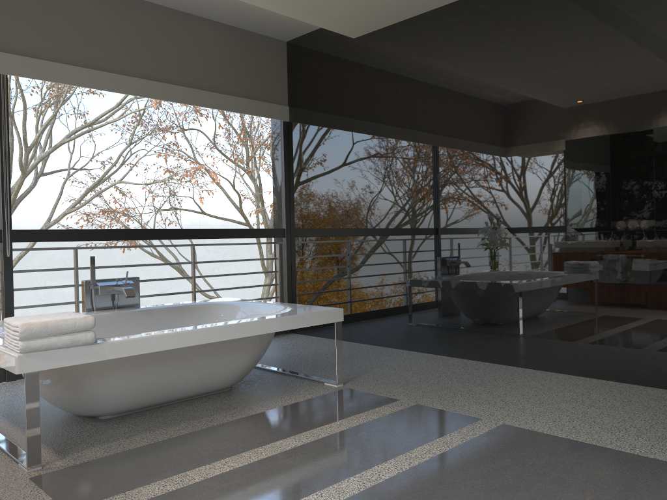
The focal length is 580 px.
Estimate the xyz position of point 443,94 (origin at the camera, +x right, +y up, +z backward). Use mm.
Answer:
(871, 1186, -4581)

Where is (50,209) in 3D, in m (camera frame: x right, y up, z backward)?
(-2.79, 0.34, -5.70)

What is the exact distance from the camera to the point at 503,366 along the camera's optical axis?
13.8 ft

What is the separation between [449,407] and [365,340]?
2048 millimetres

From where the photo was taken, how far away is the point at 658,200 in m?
3.50

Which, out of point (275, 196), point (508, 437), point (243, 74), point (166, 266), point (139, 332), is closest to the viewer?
point (508, 437)

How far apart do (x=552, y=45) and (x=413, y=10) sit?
3.99ft

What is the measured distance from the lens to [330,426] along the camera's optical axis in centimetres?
295

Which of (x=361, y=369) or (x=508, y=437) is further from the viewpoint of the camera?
(x=361, y=369)

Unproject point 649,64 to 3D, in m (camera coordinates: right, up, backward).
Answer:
(1.93, 1.09, -3.52)

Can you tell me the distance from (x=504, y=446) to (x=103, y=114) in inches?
647

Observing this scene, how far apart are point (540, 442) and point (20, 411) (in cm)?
286

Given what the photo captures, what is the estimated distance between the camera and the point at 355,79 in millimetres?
5248

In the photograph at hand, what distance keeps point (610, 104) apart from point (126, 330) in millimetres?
3495

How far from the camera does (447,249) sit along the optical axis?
459 cm

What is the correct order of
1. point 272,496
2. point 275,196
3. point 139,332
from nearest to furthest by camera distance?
1. point 272,496
2. point 139,332
3. point 275,196

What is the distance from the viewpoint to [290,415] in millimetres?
3161

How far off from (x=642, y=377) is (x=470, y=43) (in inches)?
104

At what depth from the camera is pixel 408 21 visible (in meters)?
4.81

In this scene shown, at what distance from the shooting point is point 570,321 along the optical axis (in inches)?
153

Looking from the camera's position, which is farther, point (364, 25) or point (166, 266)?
point (166, 266)

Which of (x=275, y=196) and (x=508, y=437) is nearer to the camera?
(x=508, y=437)

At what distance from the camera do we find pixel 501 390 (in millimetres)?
3551
